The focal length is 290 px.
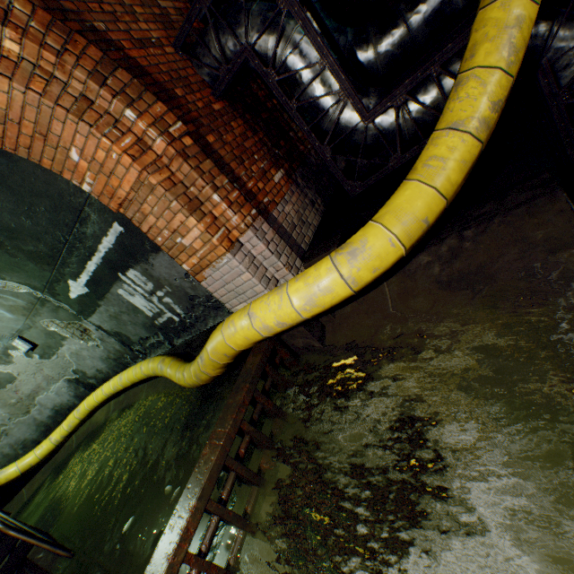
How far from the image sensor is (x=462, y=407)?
2055 millimetres

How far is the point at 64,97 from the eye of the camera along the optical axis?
219 cm

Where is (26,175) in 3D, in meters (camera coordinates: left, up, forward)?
(3.13, 1.34, 3.45)

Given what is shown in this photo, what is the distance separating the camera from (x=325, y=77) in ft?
10.5

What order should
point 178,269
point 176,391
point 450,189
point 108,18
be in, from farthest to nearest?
point 176,391, point 178,269, point 108,18, point 450,189

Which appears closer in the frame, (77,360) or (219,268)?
(219,268)

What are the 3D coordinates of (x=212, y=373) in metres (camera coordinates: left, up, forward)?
(0.98, -1.13, 3.76)

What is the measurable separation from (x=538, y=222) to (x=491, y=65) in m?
1.21

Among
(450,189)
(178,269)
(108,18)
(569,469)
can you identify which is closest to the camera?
(569,469)

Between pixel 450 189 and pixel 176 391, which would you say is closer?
pixel 450 189

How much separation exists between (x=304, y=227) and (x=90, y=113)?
252 cm

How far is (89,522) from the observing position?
460 centimetres

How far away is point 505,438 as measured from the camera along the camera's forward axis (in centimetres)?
182

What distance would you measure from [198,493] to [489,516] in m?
1.83

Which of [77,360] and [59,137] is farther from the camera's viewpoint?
[77,360]

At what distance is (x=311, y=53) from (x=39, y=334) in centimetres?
844

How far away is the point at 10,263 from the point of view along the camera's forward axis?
5039 mm

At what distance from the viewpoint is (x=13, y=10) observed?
2.00m

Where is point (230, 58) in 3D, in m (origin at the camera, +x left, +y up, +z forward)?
(0.66, 2.66, 3.34)

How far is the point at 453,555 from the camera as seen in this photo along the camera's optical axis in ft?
5.06

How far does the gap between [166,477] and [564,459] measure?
4.32m

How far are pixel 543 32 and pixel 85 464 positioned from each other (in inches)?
415

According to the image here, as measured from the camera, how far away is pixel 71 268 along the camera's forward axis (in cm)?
507
